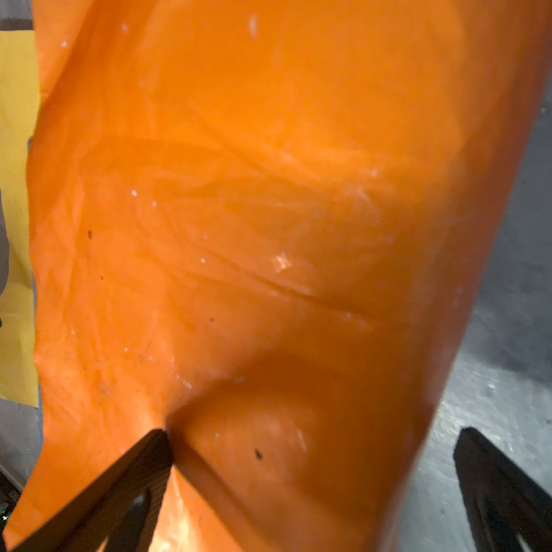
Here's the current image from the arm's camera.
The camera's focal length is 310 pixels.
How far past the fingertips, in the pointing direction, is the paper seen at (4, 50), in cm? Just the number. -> 21.4
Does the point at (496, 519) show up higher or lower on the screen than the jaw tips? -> lower
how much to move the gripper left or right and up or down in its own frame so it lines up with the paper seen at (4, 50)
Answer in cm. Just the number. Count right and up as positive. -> -22.6, 11.8
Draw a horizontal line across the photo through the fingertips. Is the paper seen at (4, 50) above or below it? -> above
